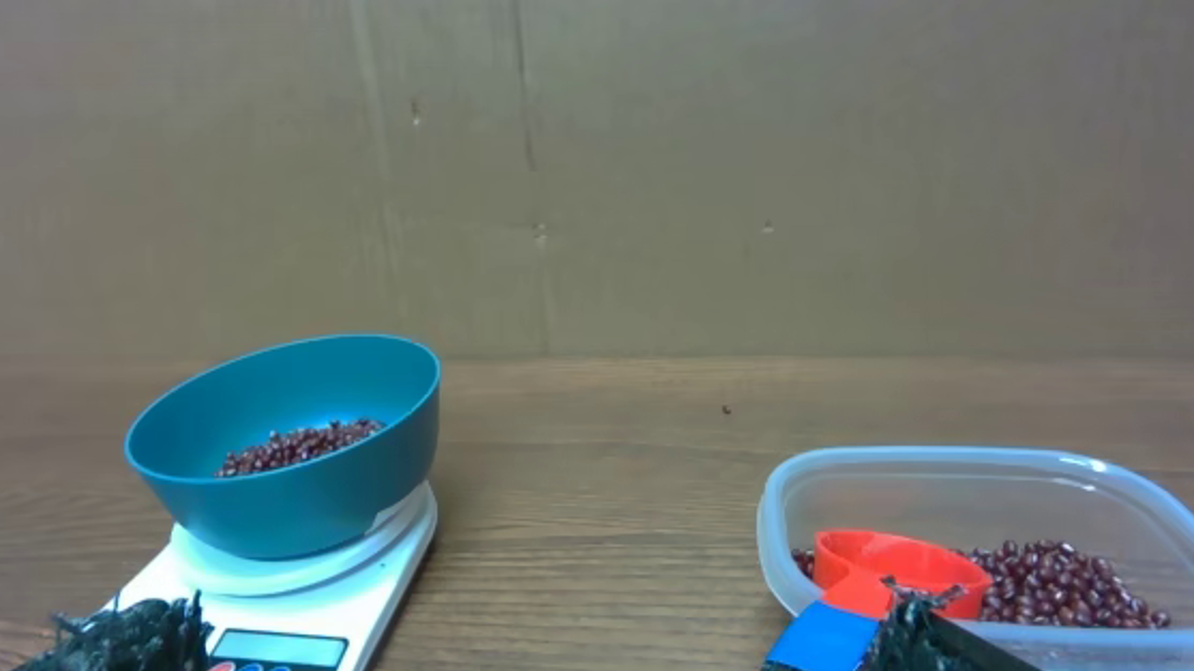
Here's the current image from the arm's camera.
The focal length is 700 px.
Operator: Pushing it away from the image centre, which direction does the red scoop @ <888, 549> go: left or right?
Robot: right
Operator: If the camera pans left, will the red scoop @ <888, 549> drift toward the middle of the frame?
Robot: no
